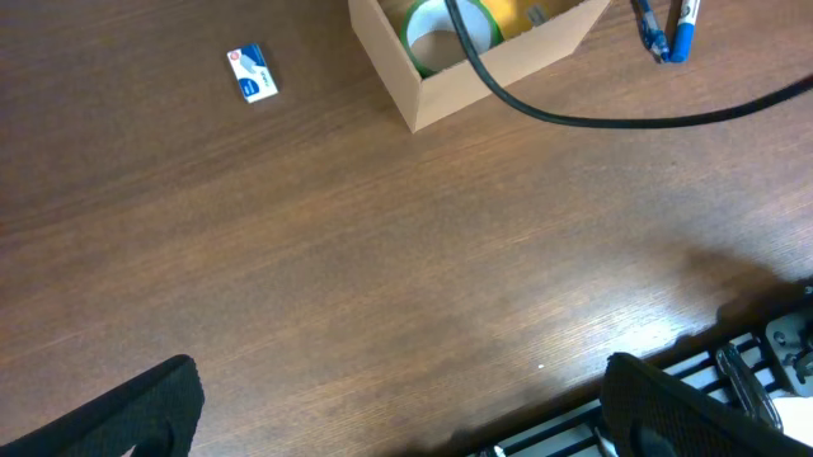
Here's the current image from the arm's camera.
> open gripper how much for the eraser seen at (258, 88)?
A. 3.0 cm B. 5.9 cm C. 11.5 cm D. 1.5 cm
A
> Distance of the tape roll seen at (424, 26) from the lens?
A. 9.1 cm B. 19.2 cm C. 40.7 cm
C
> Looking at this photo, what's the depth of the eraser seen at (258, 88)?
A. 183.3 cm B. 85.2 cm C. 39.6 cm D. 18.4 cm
C
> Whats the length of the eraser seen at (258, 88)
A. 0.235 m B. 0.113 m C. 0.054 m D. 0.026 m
C
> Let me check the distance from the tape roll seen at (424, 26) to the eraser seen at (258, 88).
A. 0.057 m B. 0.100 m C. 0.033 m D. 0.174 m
D
